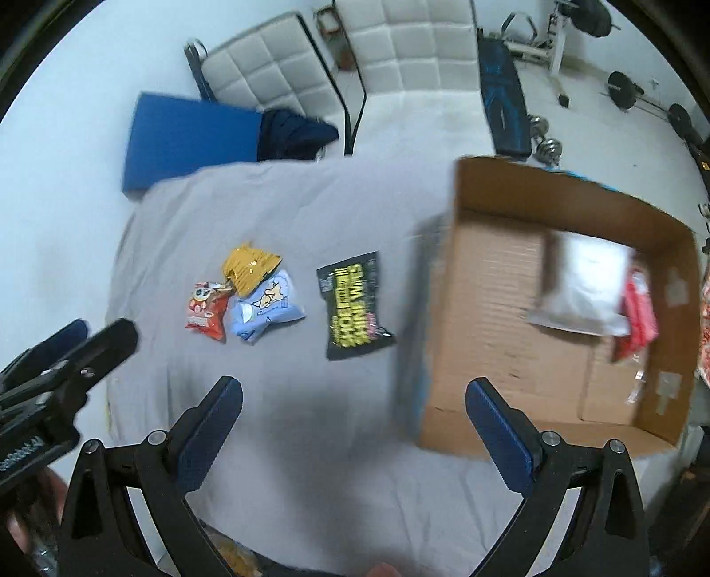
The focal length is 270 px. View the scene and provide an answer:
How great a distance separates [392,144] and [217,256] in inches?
20.90

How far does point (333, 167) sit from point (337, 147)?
17.46 inches

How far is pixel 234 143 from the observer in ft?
2.252

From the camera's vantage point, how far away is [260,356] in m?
0.319

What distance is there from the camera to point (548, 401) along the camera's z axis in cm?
22.1

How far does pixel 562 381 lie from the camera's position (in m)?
0.219

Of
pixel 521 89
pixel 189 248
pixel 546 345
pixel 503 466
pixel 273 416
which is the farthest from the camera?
pixel 521 89

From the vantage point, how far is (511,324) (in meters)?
0.245

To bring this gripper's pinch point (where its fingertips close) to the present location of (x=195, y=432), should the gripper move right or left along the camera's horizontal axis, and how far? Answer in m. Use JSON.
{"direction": "left", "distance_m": 0.049}

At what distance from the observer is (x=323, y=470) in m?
0.269

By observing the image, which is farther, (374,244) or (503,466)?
(374,244)

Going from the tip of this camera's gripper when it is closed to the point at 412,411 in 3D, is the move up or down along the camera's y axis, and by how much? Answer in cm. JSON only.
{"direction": "down", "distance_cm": 8.3}

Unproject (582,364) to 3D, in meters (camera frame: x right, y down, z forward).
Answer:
(0.238, 0.075, 0.214)

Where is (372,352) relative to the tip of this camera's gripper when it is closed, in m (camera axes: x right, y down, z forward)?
(0.014, 0.024, 0.155)

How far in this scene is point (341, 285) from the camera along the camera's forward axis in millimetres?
303

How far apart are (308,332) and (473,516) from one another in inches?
11.61

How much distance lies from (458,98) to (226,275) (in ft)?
2.555

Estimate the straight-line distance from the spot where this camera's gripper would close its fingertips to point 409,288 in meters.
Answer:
0.169

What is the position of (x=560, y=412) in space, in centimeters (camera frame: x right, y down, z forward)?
(21.4, 12.5, 21.3)

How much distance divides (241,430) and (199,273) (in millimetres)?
236

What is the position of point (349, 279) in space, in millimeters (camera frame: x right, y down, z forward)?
(-9, -15, 301)

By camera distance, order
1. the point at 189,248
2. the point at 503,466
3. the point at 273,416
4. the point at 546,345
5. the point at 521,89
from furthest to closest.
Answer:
the point at 521,89 → the point at 189,248 → the point at 273,416 → the point at 546,345 → the point at 503,466

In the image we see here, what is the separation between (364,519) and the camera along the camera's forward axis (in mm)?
245

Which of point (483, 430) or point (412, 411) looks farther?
point (412, 411)

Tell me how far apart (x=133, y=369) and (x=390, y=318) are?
0.477 metres

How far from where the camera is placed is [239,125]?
2.237 feet

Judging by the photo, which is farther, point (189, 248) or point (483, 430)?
point (189, 248)
